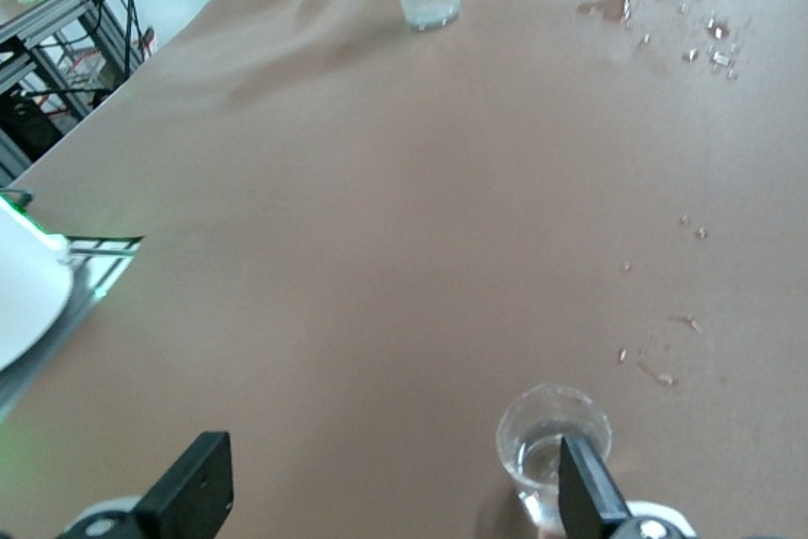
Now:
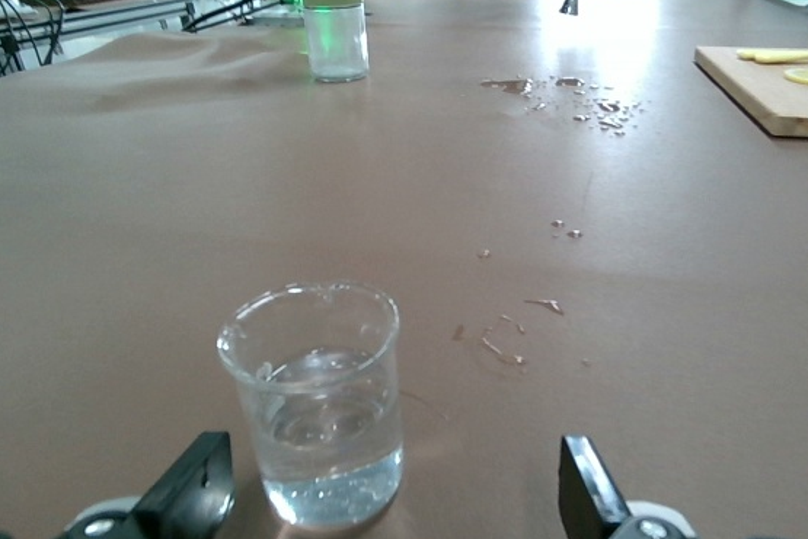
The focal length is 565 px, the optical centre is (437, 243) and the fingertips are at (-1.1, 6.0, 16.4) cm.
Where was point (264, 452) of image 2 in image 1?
[519, 483]
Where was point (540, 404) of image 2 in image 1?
[692, 421]
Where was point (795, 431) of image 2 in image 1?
out of view
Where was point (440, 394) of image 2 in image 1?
[616, 416]
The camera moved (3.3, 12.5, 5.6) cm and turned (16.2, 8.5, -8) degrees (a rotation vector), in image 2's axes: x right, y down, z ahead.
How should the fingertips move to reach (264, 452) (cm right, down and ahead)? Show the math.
Match in image 1: (519, 483)
Lens distortion: small
With the camera's turn undone = (519, 483) rotated by (-16.2, -8.5, 8) degrees = (389, 706)
Parallax in y = 706 - 452 = 254 px
Pixels from centre = 706 - 243 = 463 px
Depth = (focal length * move down - pixels from centre * move ahead) / parallax = (565 * 12.5 - 463 * 5.6) / 254 = (7062.5 - 2592.8) / 254 = 4469.7 / 254 = 17.6 cm
Right of the camera = (x - centre x) * depth / focal length = (264 - 437) * 17.6 / 565 = -5.4 cm
Down from the camera = (y - centre y) * depth / focal length = (452 - 243) * 17.6 / 565 = 6.5 cm
From the fingertips = (right, down, depth) - fingertips = (-5.4, 6.5, 17.6) - (-1.1, 6.0, 16.4) = (-4.3, 0.5, 1.2) cm
Between the fingers? maybe
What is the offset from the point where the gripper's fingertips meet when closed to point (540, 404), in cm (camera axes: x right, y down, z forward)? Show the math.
Match in image 1: (692, 421)
Lens distortion: small
With the camera's turn undone = (692, 421) rotated by (-16.2, -8.5, 8) degrees = (585, 636)
Parallax in y = 636 - 404 = 232 px
Pixels from centre = 636 - 243 = 393 px
Depth = (focal length * move down - pixels from centre * move ahead) / parallax = (565 * 12.5 - 393 * 5.6) / 232 = (7062.5 - 2200.8) / 232 = 4861.7 / 232 = 21.0 cm
Right of the camera = (x - centre x) * depth / focal length = (540 - 437) * 21.0 / 565 = 3.8 cm
Down from the camera = (y - centre y) * depth / focal length = (404 - 243) * 21.0 / 565 = 6.0 cm
From the fingertips = (right, down, depth) - fingertips = (3.8, 6.0, 21.0) - (-1.1, 6.0, 16.4) = (4.9, 0.0, 4.6) cm
Between the fingers? no
